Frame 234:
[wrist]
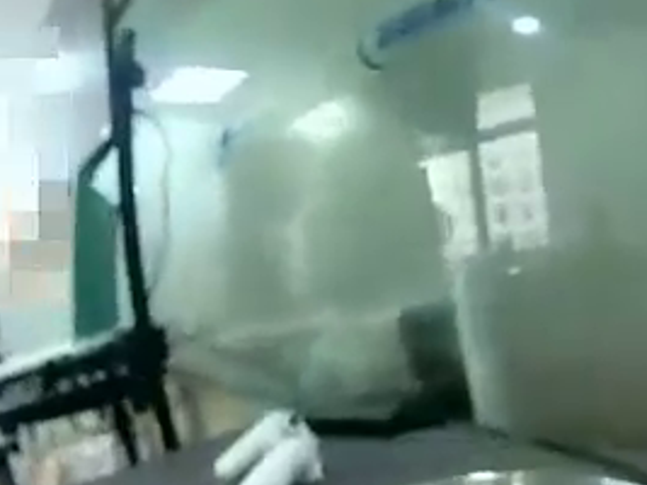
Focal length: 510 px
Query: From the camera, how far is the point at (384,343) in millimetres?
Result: 728 millimetres.
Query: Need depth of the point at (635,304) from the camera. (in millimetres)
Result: 418 millimetres.
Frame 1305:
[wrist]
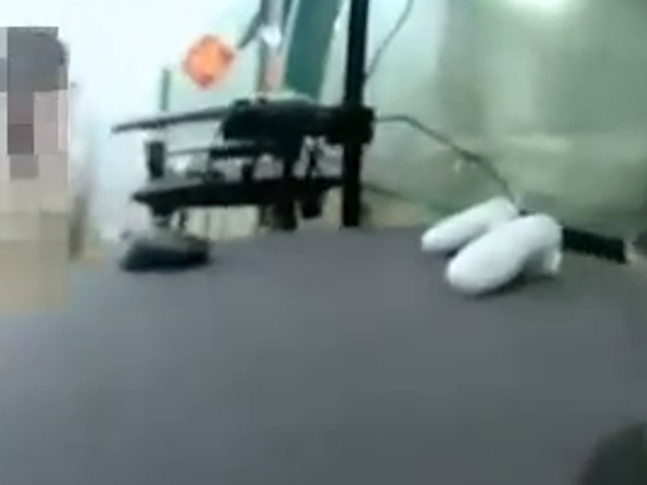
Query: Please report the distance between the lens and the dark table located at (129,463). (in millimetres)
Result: 171 millimetres.
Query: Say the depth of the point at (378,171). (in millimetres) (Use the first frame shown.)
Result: 699 millimetres.
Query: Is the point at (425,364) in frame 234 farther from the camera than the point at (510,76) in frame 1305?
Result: No.
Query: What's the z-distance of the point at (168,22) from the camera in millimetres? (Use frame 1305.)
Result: 3354 millimetres.
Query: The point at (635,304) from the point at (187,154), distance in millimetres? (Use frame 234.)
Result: 1062 millimetres.
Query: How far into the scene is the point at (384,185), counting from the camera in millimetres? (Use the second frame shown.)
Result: 1332 millimetres.
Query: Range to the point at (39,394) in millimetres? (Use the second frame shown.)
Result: 231 millimetres.
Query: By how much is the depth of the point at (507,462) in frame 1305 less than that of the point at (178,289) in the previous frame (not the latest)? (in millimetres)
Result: 1194 millimetres.
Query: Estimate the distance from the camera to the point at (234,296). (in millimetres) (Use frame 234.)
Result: 1096 millimetres.
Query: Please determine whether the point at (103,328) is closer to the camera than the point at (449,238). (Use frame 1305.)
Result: Yes.
